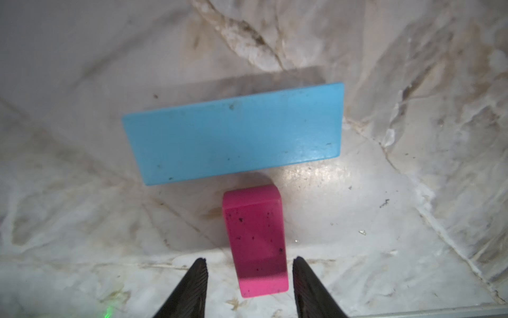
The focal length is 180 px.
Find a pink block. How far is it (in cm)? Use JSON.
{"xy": [254, 228], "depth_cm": 8.7}
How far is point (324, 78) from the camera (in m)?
0.080
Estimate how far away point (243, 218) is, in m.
0.085
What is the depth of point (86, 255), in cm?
10.5
